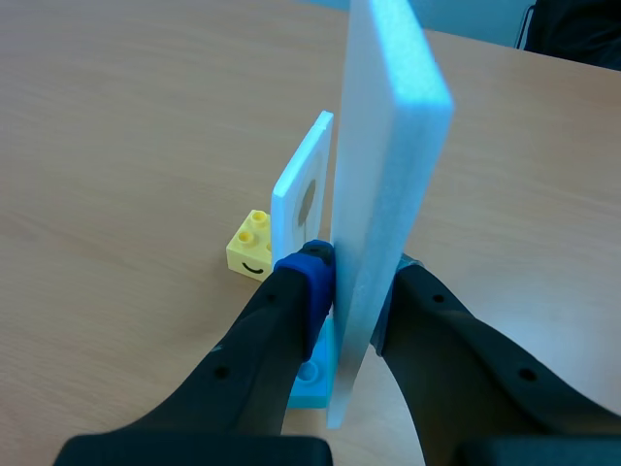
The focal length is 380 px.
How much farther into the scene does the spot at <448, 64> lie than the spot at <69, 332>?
20.5 centimetres
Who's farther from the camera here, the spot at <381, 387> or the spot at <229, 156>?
The spot at <229, 156>
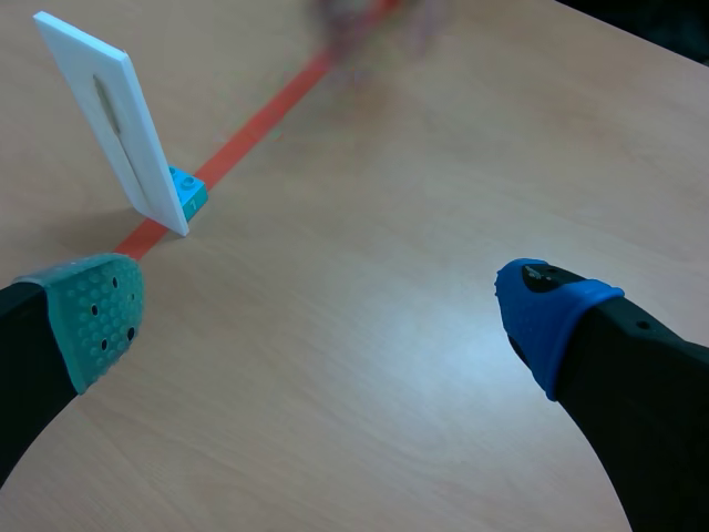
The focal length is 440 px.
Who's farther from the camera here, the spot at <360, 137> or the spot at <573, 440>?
The spot at <360, 137>
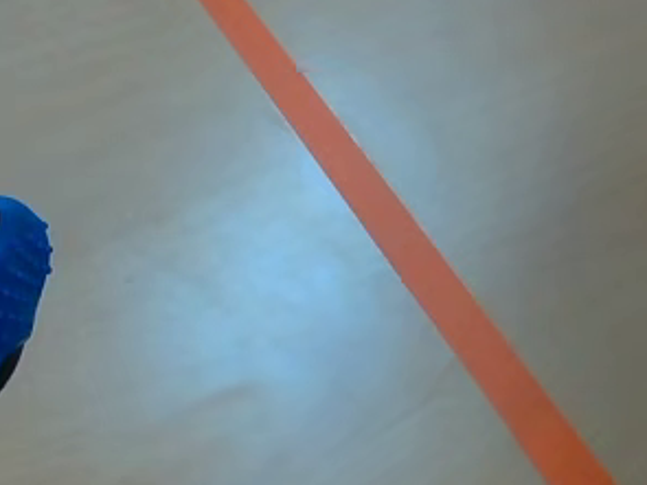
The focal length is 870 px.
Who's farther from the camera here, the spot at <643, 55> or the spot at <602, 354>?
The spot at <643, 55>
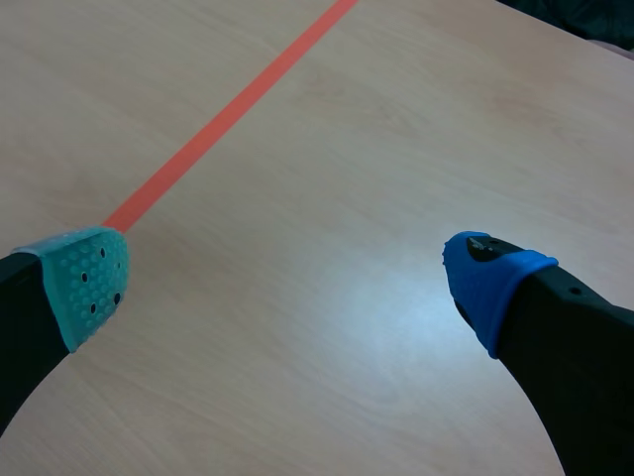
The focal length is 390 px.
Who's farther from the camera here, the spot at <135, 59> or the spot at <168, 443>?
The spot at <135, 59>
